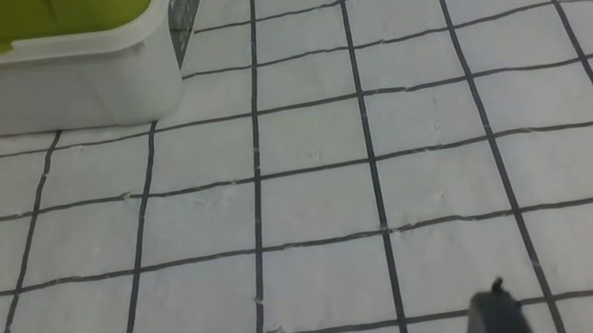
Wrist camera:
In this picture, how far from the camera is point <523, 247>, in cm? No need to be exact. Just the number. 29
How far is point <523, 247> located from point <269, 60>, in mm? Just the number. 172
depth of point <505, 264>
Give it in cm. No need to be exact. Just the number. 28
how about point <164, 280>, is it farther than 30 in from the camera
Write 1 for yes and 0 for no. 0
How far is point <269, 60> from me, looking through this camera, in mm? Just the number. 401
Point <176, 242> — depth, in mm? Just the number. 319
